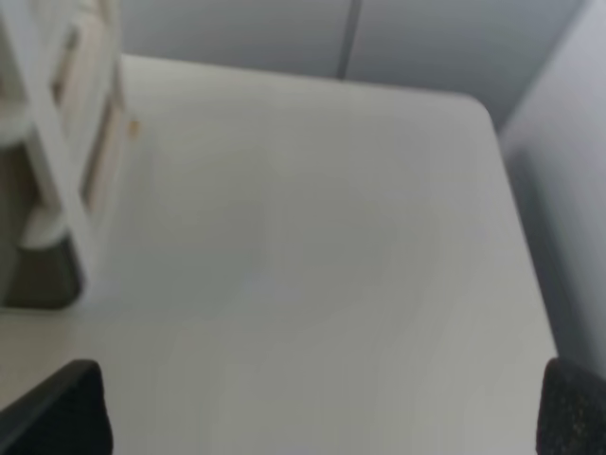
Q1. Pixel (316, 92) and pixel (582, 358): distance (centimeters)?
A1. It comes to 41.5 centimeters.

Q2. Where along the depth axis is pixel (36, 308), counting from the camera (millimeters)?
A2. 438 millimeters.

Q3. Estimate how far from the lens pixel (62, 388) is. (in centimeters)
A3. Pixel (62, 388) sits about 10.4 centimeters away.

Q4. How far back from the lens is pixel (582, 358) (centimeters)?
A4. Depth: 64.2 centimeters.

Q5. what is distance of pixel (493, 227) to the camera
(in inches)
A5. It's 22.9 inches away.

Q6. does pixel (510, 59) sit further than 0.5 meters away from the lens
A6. yes

